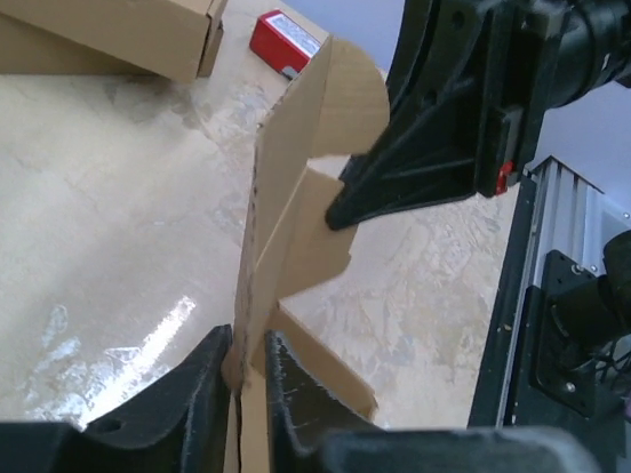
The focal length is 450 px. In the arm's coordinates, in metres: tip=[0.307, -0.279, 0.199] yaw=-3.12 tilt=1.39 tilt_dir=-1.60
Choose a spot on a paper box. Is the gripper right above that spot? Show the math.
Paper box: pixel (159, 29)
Going straight down, the gripper lands at: (172, 437)
Offset right in the image: about -0.058 m
Offset up in the image: about 0.285 m
Image right, in the arm's axes = (cos(yaw), sin(yaw)) = (cos(-3.12), sin(-3.12)) = (-1.000, -0.022)
Image up, in the arm's axes = (-sin(yaw), cos(yaw)) = (0.022, -1.000)
Move = offset right * image right + offset up * image up = -0.058 * (-1.000, -0.022) + 0.285 * (0.022, -1.000) = (0.064, -0.284) m
Target = tip + move = (0.307, -0.279) + (0.064, -0.284) = (0.371, -0.563) m
Length of the move = sqrt(0.064^2 + (-0.284)^2) = 0.291 m
Lined up (within 0.02 m)? 0.291 >= 0.02, so no
